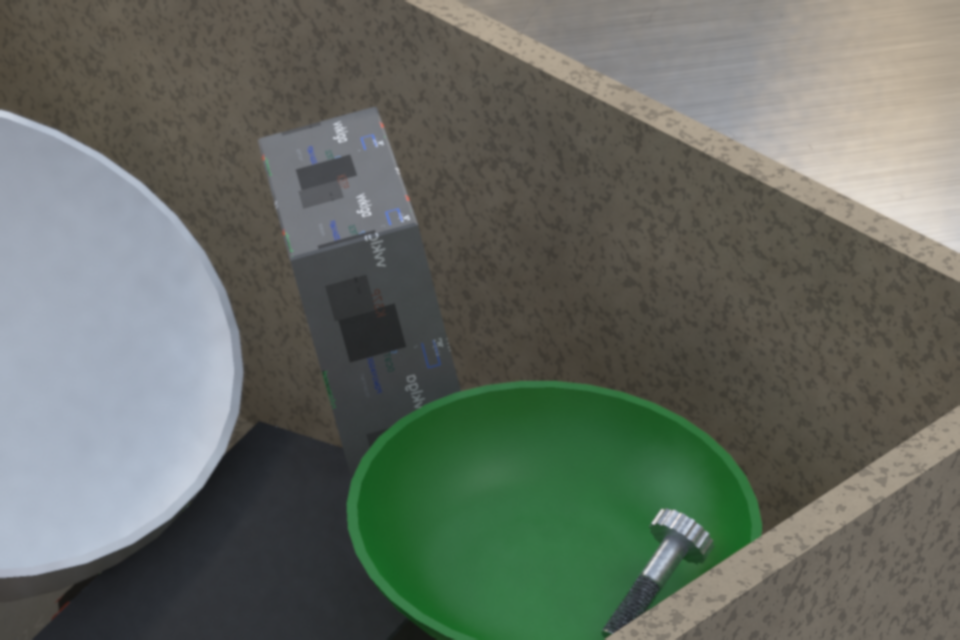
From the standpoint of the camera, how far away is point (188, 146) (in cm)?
123.8

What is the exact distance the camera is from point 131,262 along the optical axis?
3.674 feet

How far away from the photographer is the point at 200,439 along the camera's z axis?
3.530 feet

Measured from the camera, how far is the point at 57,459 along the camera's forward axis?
3.601 feet

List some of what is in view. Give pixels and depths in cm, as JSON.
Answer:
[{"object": "bolt", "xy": [662, 564], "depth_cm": 97.7}, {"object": "bowl", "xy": [536, 508], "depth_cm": 102.1}]

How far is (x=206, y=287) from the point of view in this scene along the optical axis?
1097 millimetres

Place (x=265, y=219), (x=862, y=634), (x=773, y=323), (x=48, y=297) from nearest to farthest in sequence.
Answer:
1. (x=862, y=634)
2. (x=773, y=323)
3. (x=48, y=297)
4. (x=265, y=219)

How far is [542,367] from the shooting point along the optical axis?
1139 mm

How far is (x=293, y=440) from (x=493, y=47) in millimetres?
144

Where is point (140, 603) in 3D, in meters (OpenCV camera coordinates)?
(-0.103, 0.086, 1.014)

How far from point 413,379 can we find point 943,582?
0.186 metres

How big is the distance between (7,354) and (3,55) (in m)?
0.219

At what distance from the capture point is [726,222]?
104.3 cm

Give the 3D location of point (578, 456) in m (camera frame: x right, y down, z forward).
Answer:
(0.030, 0.042, 1.029)

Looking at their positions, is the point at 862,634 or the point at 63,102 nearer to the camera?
the point at 862,634

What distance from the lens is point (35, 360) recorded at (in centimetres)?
112.0

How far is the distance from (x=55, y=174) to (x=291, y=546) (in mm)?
174

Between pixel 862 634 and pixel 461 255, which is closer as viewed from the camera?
pixel 862 634
